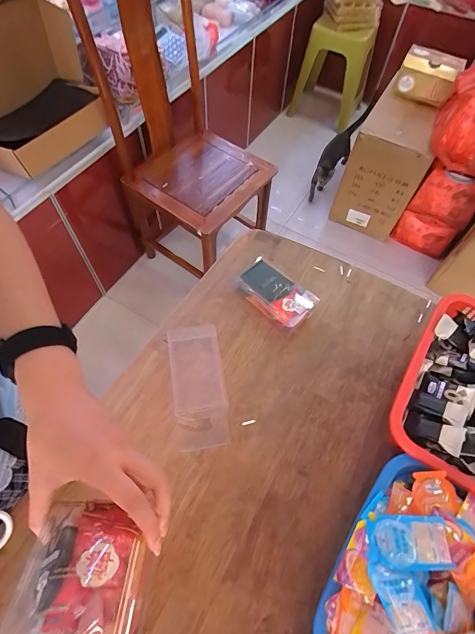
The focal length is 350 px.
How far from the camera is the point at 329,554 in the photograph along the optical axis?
489 mm

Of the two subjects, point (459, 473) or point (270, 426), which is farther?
point (270, 426)

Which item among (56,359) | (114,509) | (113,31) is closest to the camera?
(114,509)

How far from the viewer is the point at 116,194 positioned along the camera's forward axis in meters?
1.412

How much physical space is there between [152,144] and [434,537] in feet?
4.305

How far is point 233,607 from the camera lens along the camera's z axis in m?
0.459

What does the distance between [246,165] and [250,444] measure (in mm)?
1083

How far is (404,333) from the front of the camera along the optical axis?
666 mm

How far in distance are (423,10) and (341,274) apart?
197.9cm

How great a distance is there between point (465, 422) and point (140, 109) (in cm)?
124.2

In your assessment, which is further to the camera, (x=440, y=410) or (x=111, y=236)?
(x=111, y=236)

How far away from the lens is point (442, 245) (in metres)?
1.667

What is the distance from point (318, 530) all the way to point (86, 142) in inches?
48.45

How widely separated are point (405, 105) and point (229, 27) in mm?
840

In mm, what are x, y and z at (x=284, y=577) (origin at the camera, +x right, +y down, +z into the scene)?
(63, 352, 474)

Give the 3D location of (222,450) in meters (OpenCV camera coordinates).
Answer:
(-0.023, 0.211, 0.553)

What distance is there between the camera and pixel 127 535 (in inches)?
10.09

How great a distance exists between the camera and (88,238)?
5.391ft

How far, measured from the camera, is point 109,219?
153.0 centimetres

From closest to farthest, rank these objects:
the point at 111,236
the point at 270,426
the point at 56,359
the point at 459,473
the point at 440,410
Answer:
the point at 56,359, the point at 459,473, the point at 440,410, the point at 270,426, the point at 111,236

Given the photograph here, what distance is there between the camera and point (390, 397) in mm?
608

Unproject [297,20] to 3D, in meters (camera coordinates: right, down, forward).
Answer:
(0.314, -1.554, 1.840)

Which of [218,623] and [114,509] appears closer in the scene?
[114,509]
